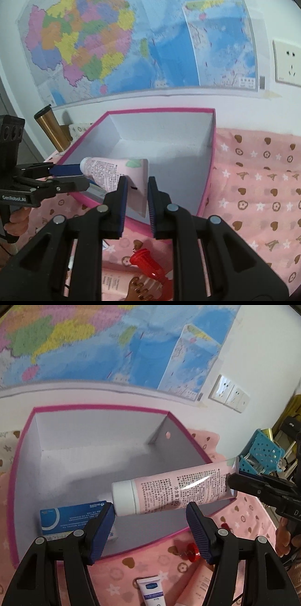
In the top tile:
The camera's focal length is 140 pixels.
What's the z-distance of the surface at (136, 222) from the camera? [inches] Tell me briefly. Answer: Along the camera's viewing axis, the surface at (136, 222) is 5.8 inches out.
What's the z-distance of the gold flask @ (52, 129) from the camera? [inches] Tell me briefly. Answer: Along the camera's viewing axis, the gold flask @ (52, 129) is 18.0 inches out.
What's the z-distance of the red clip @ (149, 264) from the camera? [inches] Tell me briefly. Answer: Along the camera's viewing axis, the red clip @ (149, 264) is 6.1 inches out.
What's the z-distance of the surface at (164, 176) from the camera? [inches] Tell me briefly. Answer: Along the camera's viewing axis, the surface at (164, 176) is 12.1 inches out.
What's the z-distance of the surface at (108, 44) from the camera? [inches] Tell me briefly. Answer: Along the camera's viewing axis, the surface at (108, 44) is 10.8 inches out.
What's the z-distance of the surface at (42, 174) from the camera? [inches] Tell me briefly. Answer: Along the camera's viewing axis, the surface at (42, 174) is 7.0 inches out.
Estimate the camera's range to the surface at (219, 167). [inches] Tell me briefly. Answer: The surface at (219, 167) has a depth from the camera of 11.3 inches.
